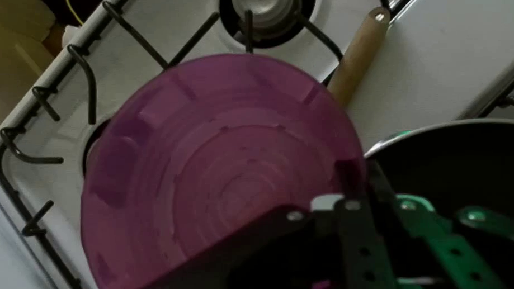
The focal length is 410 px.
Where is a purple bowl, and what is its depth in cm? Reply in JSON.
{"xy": [231, 165], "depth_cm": 19.1}
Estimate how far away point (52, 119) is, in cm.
45.6
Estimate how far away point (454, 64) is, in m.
0.330
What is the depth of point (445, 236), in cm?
10.5
